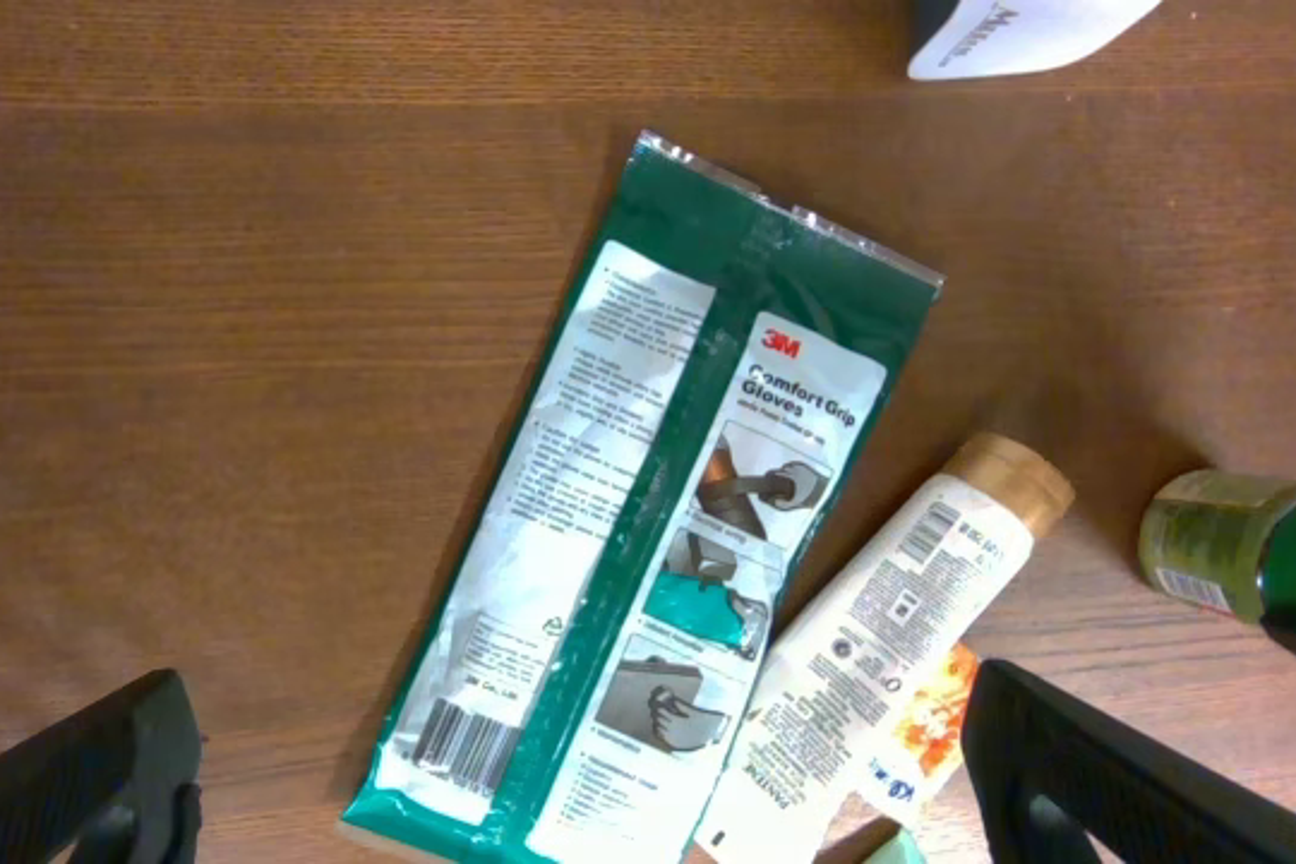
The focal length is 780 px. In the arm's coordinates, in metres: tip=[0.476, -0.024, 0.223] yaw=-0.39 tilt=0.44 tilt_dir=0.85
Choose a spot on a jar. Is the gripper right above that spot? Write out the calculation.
Jar: at (1222, 541)
Going straight down, the gripper lands at: (498, 490)
Gap right in the picture ≈ 0.306 m
Gap up in the picture ≈ -0.021 m
Picture right, in the arm's axes = (cos(yaw), sin(yaw)) = (cos(-0.39), sin(-0.39)) = (0.925, -0.380)
Picture up, in the arm's axes = (-sin(yaw), cos(yaw)) = (0.380, 0.925)
Move = gap right × picture right + gap up × picture up = 0.306 × (0.925, -0.380) + (-0.021) × (0.380, 0.925) = (0.275, -0.136) m
Target = tip + move = (0.476, -0.024) + (0.275, -0.136) = (0.751, -0.160) m
Distance to move = √(0.275² + (-0.136)²) = 0.307 m
Lined up (within 0.02 m)? 0.307 ≥ 0.02, so no
